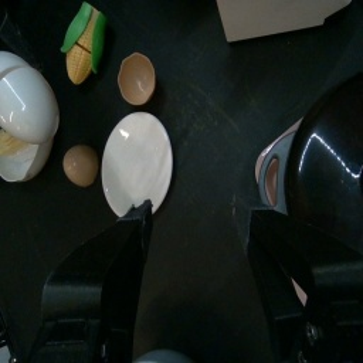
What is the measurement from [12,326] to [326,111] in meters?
0.480

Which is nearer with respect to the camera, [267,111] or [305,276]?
[305,276]

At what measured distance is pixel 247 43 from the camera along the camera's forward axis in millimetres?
241

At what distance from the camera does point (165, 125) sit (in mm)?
272

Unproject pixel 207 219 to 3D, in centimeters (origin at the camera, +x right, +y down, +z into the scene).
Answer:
(2.8, 3.0, 24.1)

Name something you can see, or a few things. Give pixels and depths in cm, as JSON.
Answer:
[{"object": "yellow-and-green toy corn cob", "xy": [82, 40], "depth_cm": 28.7}, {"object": "black table", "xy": [213, 114], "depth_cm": 24.9}, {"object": "open tan shell cup", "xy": [136, 78], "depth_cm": 26.7}, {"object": "brown egg", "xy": [80, 166], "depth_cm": 28.8}]

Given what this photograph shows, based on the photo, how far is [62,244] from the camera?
328 mm

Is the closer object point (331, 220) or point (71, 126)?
point (331, 220)

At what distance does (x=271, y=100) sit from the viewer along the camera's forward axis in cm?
22.6

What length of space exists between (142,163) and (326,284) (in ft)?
0.748

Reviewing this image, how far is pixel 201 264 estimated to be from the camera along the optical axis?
0.239m

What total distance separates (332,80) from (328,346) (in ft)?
0.664

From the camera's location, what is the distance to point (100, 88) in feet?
1.053

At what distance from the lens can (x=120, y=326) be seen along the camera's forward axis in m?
0.100

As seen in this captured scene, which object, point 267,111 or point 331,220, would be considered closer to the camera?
point 331,220

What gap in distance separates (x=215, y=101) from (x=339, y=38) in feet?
0.404

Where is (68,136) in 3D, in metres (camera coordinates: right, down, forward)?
(-0.172, -0.052, 0.339)

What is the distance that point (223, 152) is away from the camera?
0.789ft
